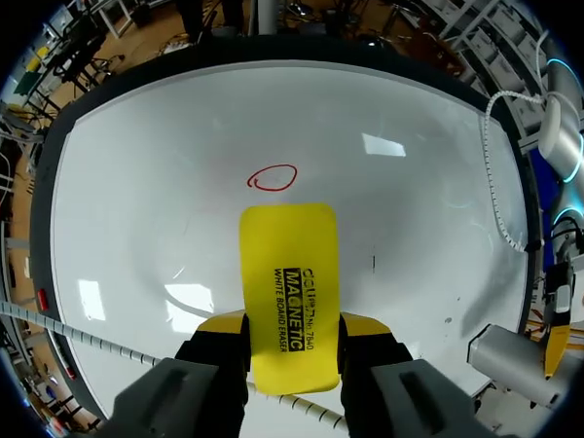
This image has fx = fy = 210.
Comparing the spot at <394, 214> with the eraser @ <289, 294>, the nearer to the camera is the eraser @ <289, 294>.
Looking through the camera, the spot at <251, 84> is about 7.5 in away.
The vector from the eraser @ <289, 294> to the spot at <200, 322> has a length of 4.9 in.
Of the spot at <310, 166> and the spot at <308, 361>, the camera is closer to the spot at <308, 361>.
Of the spot at <200, 322> and the spot at <357, 88>, the shallower in depth is the spot at <200, 322>.
The distance from the camera to the spot at <346, 277> is 6.8 in.
The spot at <394, 214> lies at a distance from the spot at <251, 84> of about 8.1 in.
